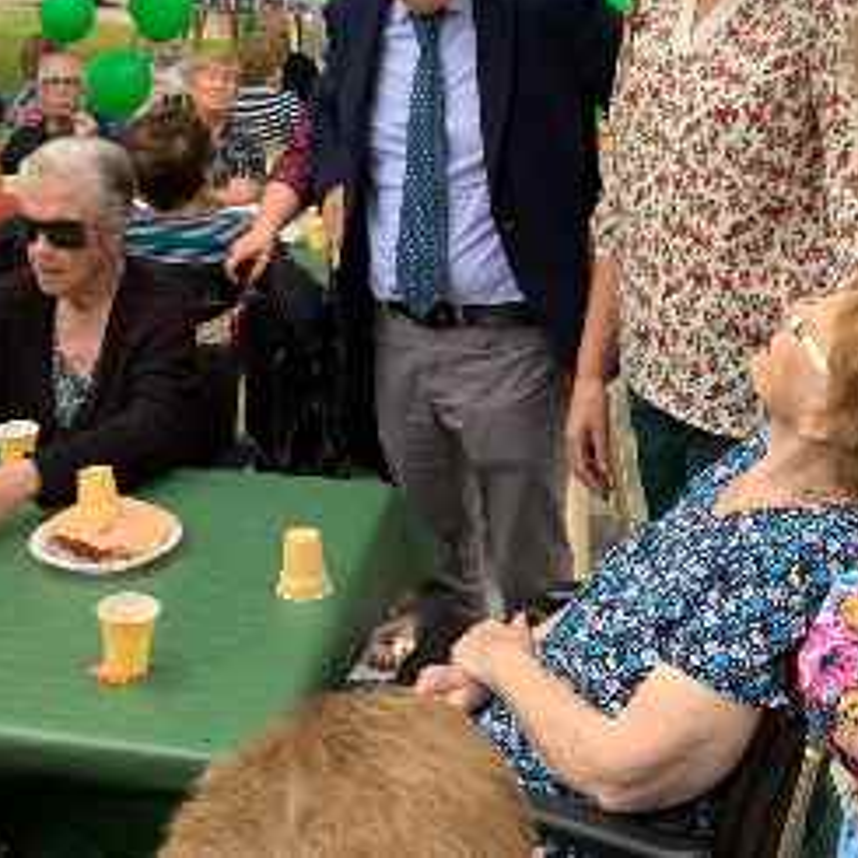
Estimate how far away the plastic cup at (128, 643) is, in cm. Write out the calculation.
Edge pixels: (128, 590), (128, 684)
Actual size ≈ 13.4 cm
Apparent size = 684 − 590 = 94 px
Focal length ≈ 1450 px
Depth = focal length × actual size / apparent size = 1450 × 13.4 / 94 = 206.7 cm
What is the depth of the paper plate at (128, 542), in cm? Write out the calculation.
Edge pixels: (29, 557), (183, 522)
Actual size ≈ 26.6 cm
Apparent size = √((183 − 29)² + (557 − 522)²) = 158 px
Depth = focal length × actual size / apparent size = 1450 × 26.6 / 158 = 244.1 cm
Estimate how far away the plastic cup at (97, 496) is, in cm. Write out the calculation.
Edge pixels: (98, 465), (97, 527)
Actual size ≈ 11.2 cm
Apparent size = √((98 − 97)² + (527 − 465)²) = 62 px
Depth = focal length × actual size / apparent size = 1450 × 11.2 / 62 = 261.9 cm
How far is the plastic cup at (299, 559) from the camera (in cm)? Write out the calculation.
Edge pixels: (303, 525), (303, 602)
Actual size ≈ 12.4 cm
Apparent size = 602 − 525 = 77 px
Depth = focal length × actual size / apparent size = 1450 × 12.4 / 77 = 233.5 cm
